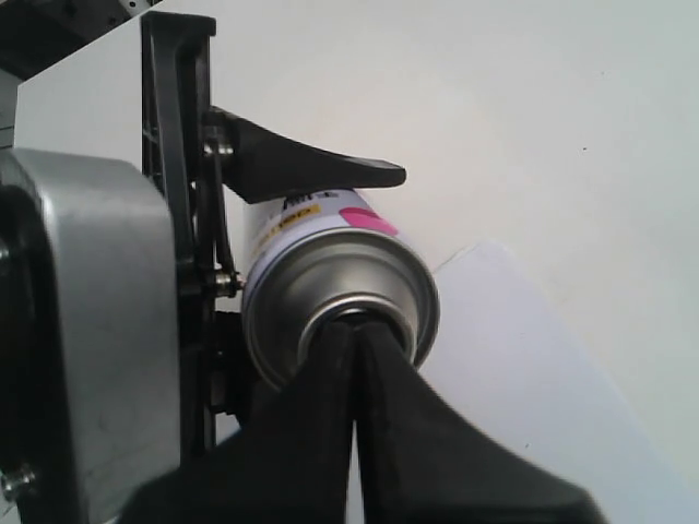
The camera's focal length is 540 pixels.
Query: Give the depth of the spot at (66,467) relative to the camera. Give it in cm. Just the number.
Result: 10
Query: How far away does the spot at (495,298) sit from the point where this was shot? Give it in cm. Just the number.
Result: 32
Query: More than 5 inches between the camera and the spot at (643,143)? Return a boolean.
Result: true
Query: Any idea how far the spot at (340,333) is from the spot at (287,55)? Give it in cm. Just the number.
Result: 47
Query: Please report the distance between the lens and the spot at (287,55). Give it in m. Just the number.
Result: 0.53
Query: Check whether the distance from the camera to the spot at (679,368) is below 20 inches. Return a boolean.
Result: true
